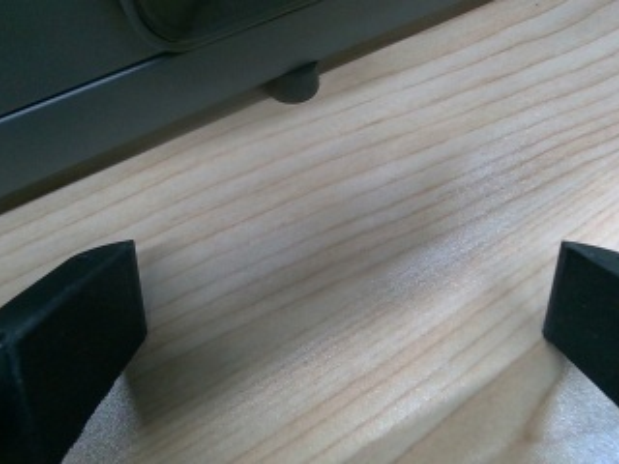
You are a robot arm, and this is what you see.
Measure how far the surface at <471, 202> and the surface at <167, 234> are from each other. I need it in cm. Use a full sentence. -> The vector from the surface at <471, 202> to the surface at <167, 234> has a length of 10.5 cm.
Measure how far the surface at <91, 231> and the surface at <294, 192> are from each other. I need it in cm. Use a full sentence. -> The vector from the surface at <91, 231> to the surface at <294, 192> has a length of 7.0 cm.
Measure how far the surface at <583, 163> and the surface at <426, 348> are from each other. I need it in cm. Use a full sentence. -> The vector from the surface at <583, 163> to the surface at <426, 348> has a length of 9.6 cm.
